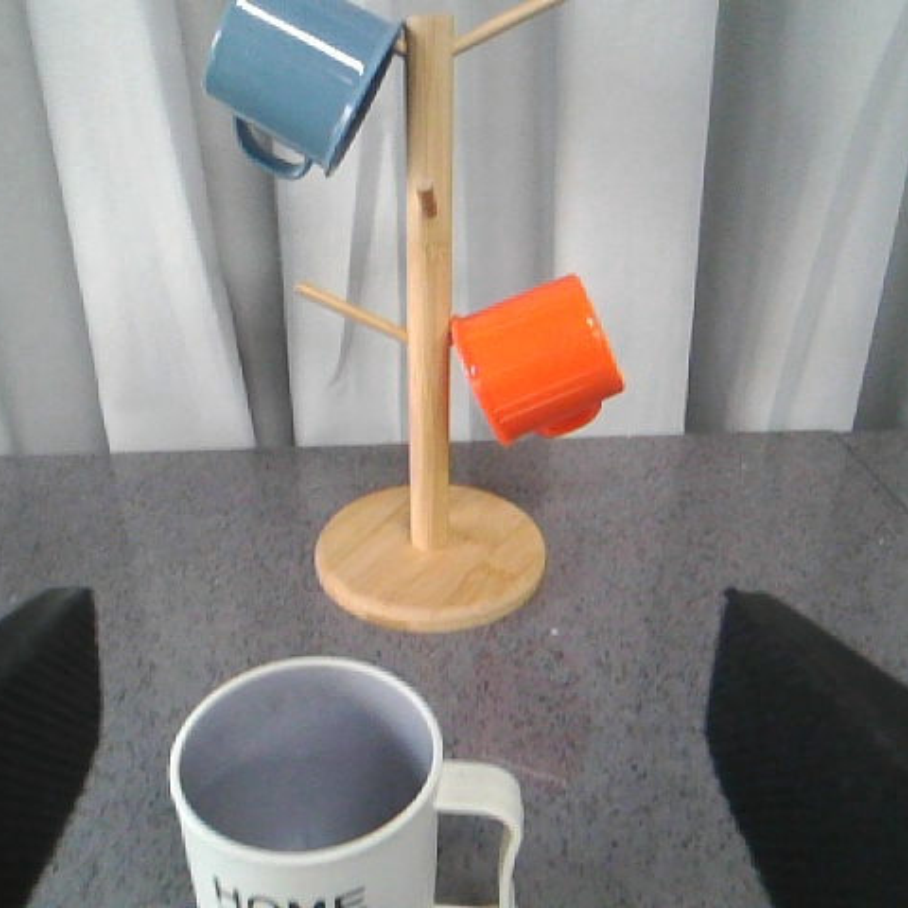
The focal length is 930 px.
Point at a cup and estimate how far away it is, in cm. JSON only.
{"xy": [313, 784], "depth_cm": 34.1}
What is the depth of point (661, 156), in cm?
56.0
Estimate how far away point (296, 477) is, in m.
0.62
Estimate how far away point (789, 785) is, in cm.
9.8
